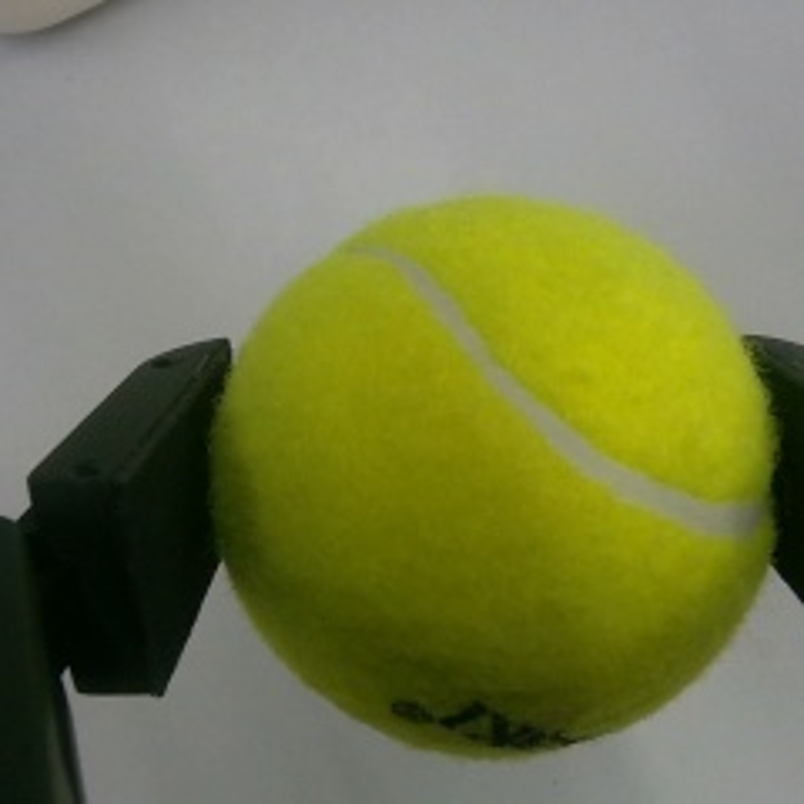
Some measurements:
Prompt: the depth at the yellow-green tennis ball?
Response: Relative to the camera, the yellow-green tennis ball sits at a depth of 7.1 centimeters.

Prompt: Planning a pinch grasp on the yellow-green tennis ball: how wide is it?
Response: To grasp the yellow-green tennis ball, the gripper must open about 6.5 centimeters.

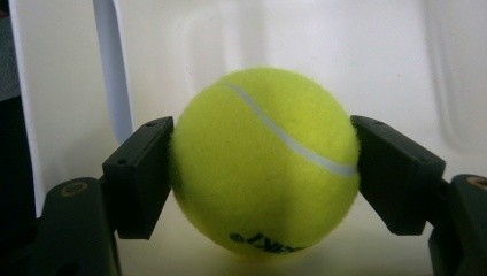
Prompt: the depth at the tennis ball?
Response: Relative to the camera, the tennis ball sits at a depth of 7.7 centimeters.

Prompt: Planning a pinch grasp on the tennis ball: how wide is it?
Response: To grasp the tennis ball, the gripper must open about 6.5 centimeters.

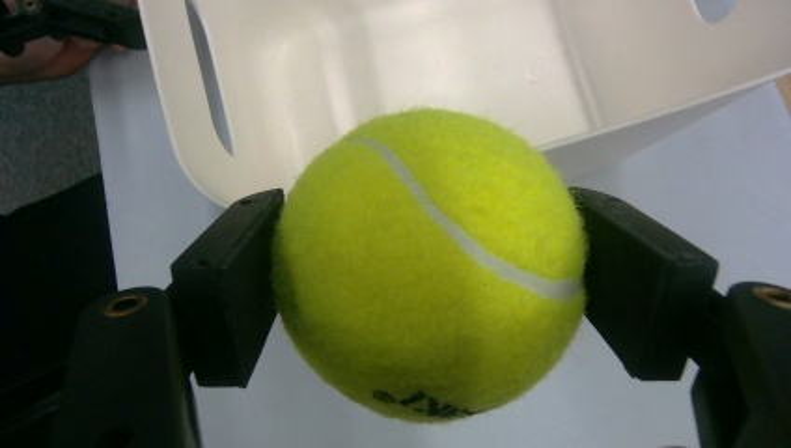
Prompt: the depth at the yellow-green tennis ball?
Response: Relative to the camera, the yellow-green tennis ball sits at a depth of 7.3 centimeters.

